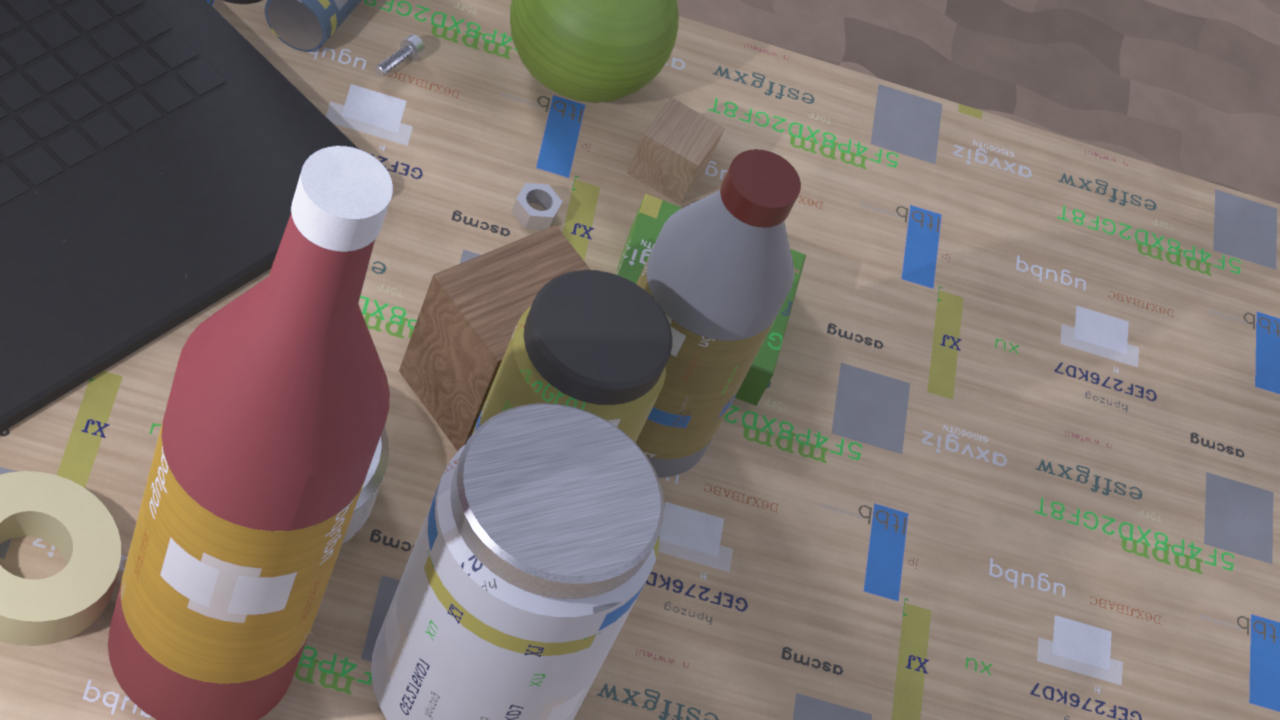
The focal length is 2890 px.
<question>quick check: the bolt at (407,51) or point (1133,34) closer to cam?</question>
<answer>The bolt at (407,51)</answer>
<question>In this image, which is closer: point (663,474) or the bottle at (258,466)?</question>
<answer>The bottle at (258,466)</answer>
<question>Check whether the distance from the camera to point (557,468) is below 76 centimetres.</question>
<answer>Nope</answer>
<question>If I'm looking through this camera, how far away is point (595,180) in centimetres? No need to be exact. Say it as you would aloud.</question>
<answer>One hundred thirty-seven centimetres</answer>
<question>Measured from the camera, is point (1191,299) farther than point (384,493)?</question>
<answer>Yep</answer>
